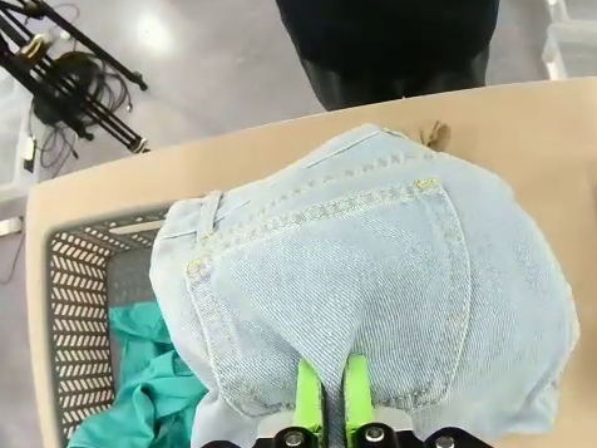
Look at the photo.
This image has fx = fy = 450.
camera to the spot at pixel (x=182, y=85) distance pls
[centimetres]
Roughly 165.3 cm.
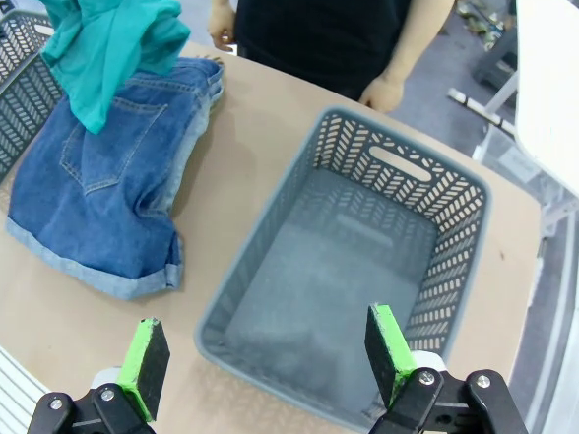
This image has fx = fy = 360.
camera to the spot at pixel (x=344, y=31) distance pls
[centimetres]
Roughly 58.0 cm.
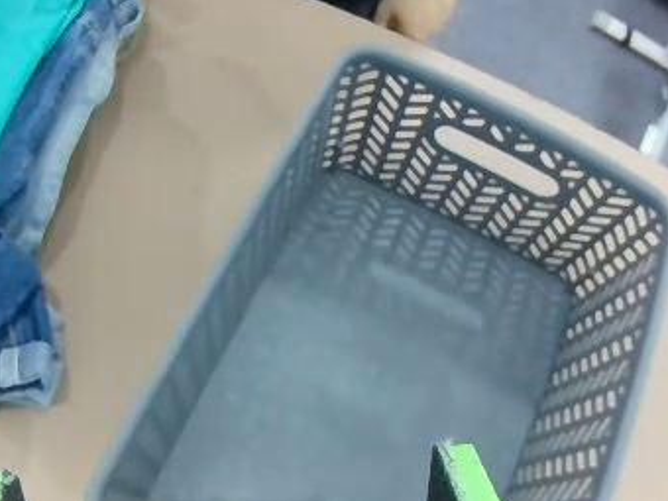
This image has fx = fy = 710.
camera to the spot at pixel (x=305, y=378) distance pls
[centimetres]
Roughly 44.0 cm.
